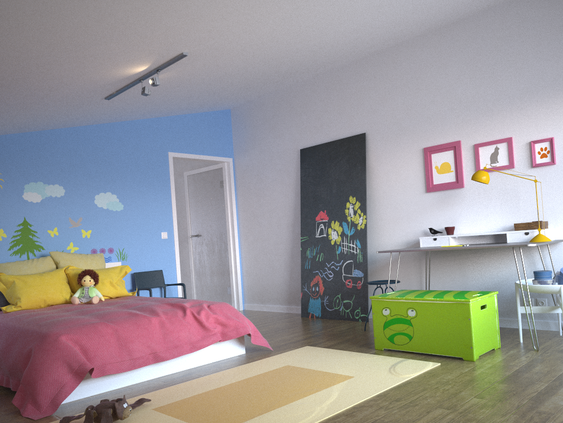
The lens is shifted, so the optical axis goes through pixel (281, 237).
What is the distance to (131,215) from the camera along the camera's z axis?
18.7ft

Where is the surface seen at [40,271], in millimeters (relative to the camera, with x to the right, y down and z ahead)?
(-2282, 316, 4608)

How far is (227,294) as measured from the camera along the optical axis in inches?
271

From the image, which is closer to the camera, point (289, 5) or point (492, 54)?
point (289, 5)

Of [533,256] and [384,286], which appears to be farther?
[384,286]

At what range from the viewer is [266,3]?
2.76 meters

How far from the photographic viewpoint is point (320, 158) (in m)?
5.69

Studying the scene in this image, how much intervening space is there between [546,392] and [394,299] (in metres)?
1.27

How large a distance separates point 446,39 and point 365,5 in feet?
5.55

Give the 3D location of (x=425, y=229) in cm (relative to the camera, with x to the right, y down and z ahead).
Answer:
(143, -8, 484)

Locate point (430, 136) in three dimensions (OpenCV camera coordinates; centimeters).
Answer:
(146, -100, 476)

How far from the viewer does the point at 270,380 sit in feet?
10.3

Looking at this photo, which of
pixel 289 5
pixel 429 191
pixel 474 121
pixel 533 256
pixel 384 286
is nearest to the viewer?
pixel 289 5

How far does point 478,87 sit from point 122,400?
3901mm

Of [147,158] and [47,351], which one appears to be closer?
[47,351]

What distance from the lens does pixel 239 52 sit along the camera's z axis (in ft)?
12.2

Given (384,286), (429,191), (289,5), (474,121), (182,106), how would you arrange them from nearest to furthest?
(289,5) < (474,121) < (429,191) < (384,286) < (182,106)

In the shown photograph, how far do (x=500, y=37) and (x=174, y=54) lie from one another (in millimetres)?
2846

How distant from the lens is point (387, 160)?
201 inches

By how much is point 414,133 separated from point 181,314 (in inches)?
114

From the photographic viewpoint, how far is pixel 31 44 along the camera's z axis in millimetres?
2529

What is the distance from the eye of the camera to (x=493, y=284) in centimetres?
439

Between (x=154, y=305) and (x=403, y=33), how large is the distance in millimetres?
3303
